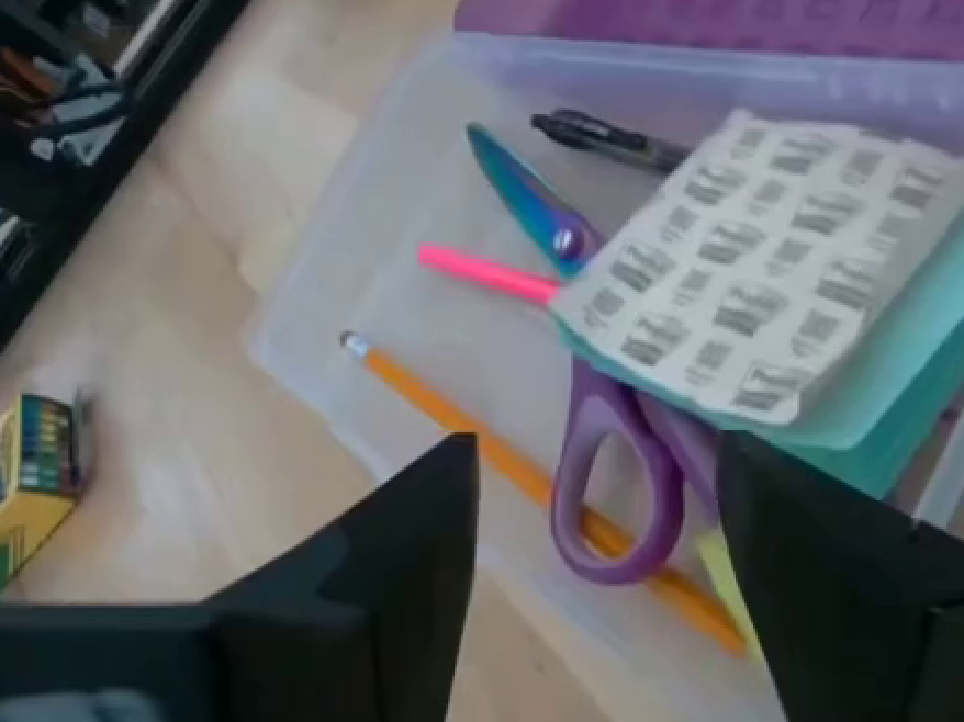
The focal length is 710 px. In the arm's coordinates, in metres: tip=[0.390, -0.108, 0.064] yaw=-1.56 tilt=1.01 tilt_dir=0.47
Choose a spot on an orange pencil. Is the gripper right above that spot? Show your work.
Orange pencil: at (703, 611)
Where the gripper would land: (752, 541)
Gap right in the picture ≈ -0.010 m
Gap up in the picture ≈ -0.014 m
Picture right, in the arm's axes = (cos(yaw), sin(yaw)) = (cos(-1.56), sin(-1.56)) = (0.011, -1.000)
Picture up, in the arm's axes = (-sin(yaw), cos(yaw)) = (1.000, 0.011)
Move = gap right × picture right + gap up × picture up = -0.010 × (0.011, -1.000) + (-0.014) × (1.000, 0.011) = (-0.014, 0.010) m
Target = tip + move = (0.390, -0.108) + (-0.014, 0.010) = (0.376, -0.098) m
Length of the move = √((-0.014)² + 0.010²) = 0.017 m
Lined up (within 0.02 m)? 0.017 < 0.02, so yes
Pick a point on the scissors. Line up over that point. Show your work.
Scissors: at (673, 442)
Where the gripper would land: (752, 541)
Gap right in the picture ≈ -0.007 m
Gap up in the picture ≈ 0.019 m
Picture right, in the arm's axes = (cos(yaw), sin(yaw)) = (cos(-1.56), sin(-1.56)) = (0.011, -1.000)
Picture up, in the arm's axes = (-sin(yaw), cos(yaw)) = (1.000, 0.011)
Move = gap right × picture right + gap up × picture up = -0.007 × (0.011, -1.000) + 0.019 × (1.000, 0.011) = (0.019, 0.007) m
Target = tip + move = (0.390, -0.108) + (0.019, 0.007) = (0.409, -0.101) m
Length of the move = √(0.019² + 0.007²) = 0.02025 m
Lined up before the move (within 0.02 m)? 0.02025 ≥ 0.02, so no
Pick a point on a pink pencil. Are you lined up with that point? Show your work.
Pink pencil: at (464, 266)
Where the gripper would land: (752, 541)
Gap right in the picture ≈ -0.078 m
Gap up in the picture ≈ 0.098 m
Picture right, in the arm's axes = (cos(yaw), sin(yaw)) = (cos(-1.56), sin(-1.56)) = (0.011, -1.000)
Picture up, in the arm's axes = (-sin(yaw), cos(yaw)) = (1.000, 0.011)
Move = gap right × picture right + gap up × picture up = -0.078 × (0.011, -1.000) + 0.098 × (1.000, 0.011) = (0.097, 0.079) m
Target = tip + move = (0.390, -0.108) + (0.097, 0.079) = (0.487, -0.029) m
Length of the move = √(0.097² + 0.079²) = 0.125 m
Lined up (within 0.02 m)? 0.125 ≥ 0.02, so no
